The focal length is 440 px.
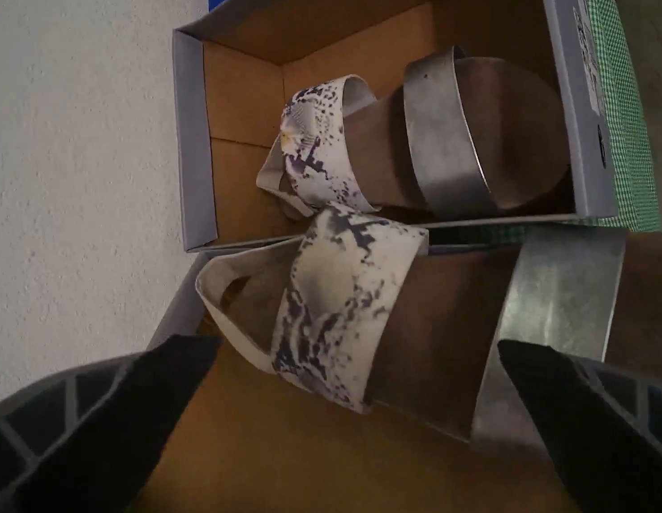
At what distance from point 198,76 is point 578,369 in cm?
33.4

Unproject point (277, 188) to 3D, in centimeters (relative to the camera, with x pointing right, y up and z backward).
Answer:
(-4.2, 5.2, -33.3)

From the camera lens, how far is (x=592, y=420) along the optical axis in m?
0.076

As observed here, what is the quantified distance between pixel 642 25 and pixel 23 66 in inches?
48.21

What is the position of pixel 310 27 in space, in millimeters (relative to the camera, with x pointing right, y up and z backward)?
(-17, 177, -325)

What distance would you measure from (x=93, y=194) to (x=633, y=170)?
0.538 meters

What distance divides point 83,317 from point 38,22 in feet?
0.743

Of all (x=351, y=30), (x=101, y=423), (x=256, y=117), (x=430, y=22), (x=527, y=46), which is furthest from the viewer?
(x=256, y=117)

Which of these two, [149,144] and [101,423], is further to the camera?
[149,144]

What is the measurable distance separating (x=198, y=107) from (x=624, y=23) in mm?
1110

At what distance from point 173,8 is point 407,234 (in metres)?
0.378

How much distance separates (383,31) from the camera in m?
0.322

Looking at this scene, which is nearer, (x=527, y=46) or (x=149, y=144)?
(x=527, y=46)

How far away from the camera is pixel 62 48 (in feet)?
1.027

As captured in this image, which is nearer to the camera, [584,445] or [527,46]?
[584,445]

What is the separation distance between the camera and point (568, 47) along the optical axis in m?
0.159

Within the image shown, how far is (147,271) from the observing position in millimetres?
360

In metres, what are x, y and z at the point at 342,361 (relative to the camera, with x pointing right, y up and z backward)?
(0.004, -0.039, -0.161)

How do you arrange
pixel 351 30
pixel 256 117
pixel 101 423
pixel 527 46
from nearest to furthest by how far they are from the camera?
pixel 101 423
pixel 527 46
pixel 351 30
pixel 256 117

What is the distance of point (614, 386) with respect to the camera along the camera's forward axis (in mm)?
76

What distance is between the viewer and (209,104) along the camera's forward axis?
0.336 metres

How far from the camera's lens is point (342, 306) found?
160 mm

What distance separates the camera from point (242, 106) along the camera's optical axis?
0.358 m
